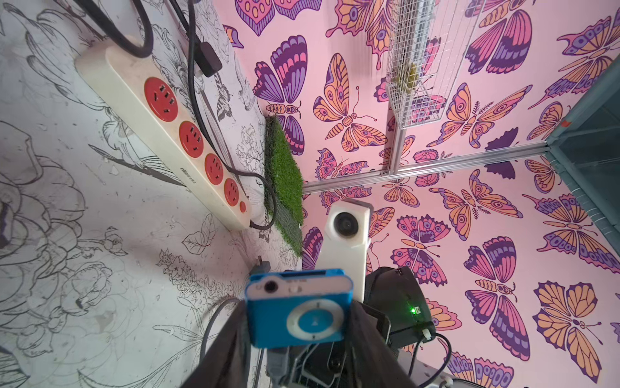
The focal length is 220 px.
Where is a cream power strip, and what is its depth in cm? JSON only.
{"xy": [126, 78], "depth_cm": 16.9}
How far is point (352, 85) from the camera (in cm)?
60.0
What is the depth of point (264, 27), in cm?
47.5
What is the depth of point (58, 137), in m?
0.145
